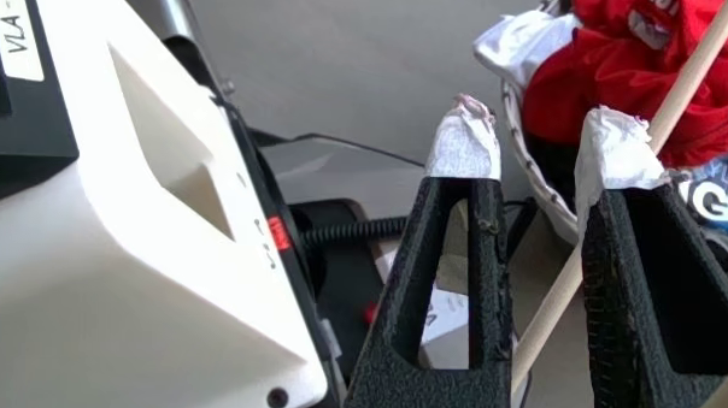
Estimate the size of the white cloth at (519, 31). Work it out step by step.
True size ≈ 6.5 cm
Edge pixels: (503, 16), (547, 58)
Size in the image = √((547 − 503)² + (58 − 16)²) = 61 px
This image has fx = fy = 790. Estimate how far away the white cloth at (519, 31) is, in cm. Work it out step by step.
Distance = focal length × true size / size in the image = 790 × 6.5 / 61 = 84.2 cm
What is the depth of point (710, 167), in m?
0.761
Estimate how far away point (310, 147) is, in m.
0.873
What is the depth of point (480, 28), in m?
1.188
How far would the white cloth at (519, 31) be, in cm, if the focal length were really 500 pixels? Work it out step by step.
Distance = focal length × true size / size in the image = 500 × 6.5 / 61 = 53.3 cm
